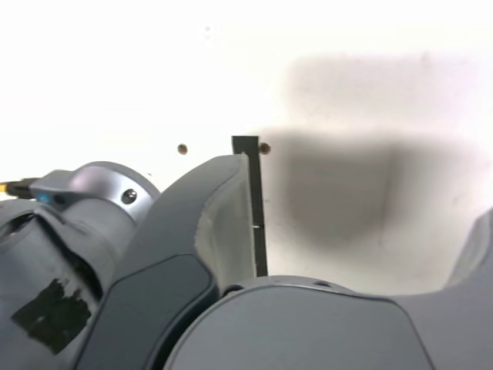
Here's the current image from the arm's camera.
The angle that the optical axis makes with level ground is 58°.
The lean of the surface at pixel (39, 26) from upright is 90°.
